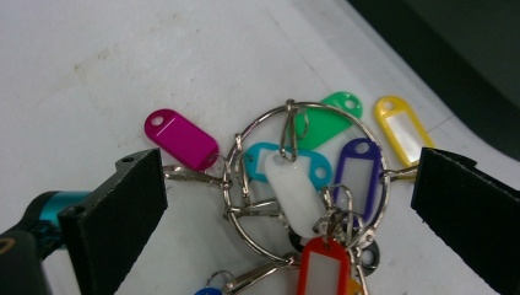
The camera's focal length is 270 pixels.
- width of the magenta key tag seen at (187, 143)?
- Something like 0.8 inches.
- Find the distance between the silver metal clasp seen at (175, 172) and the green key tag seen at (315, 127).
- Roughly 3.2 inches.
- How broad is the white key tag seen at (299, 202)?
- Best guess: 0.7 inches.
